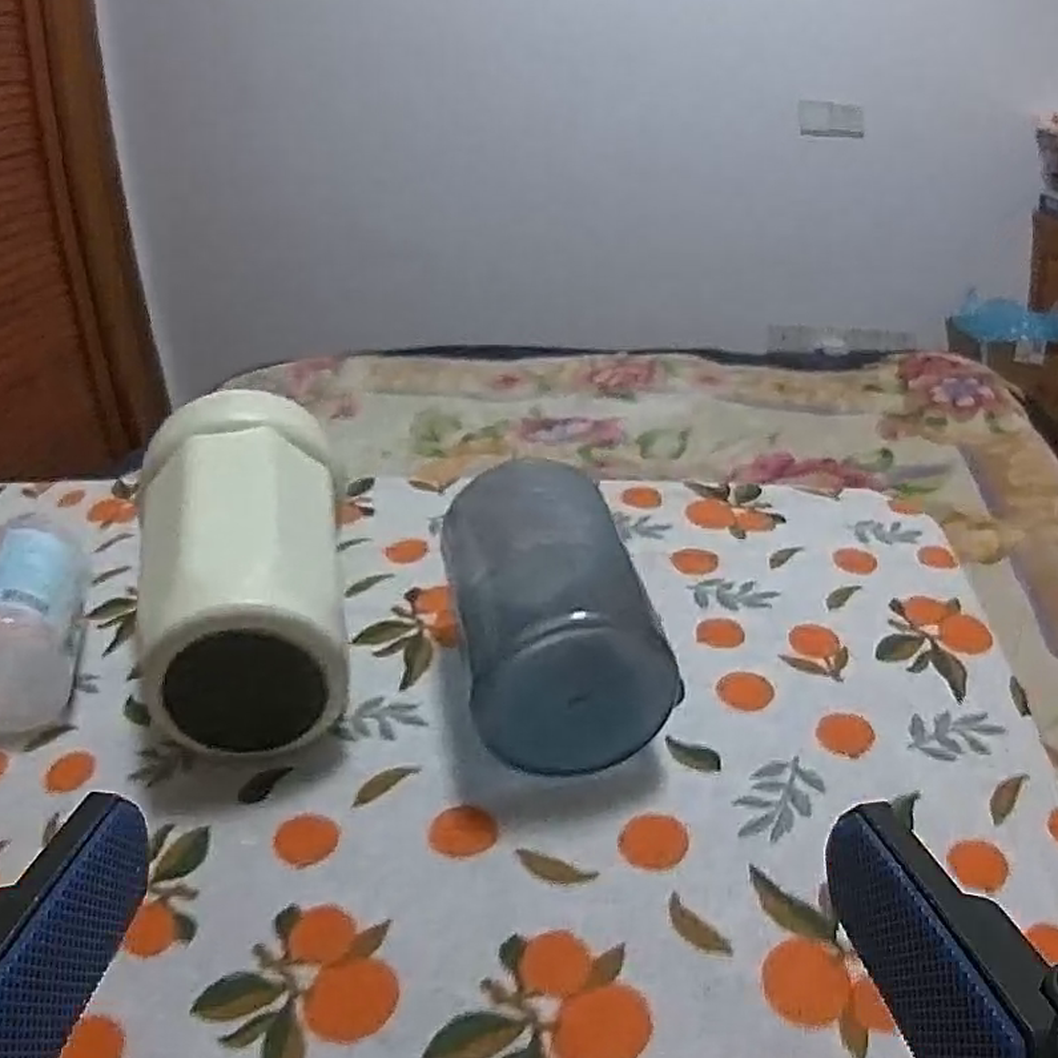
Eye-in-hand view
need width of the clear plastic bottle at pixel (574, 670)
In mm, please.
58 mm or so.
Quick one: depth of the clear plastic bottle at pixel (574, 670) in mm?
230 mm, roughly.
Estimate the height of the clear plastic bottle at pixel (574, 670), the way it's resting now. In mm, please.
It's 64 mm tall.
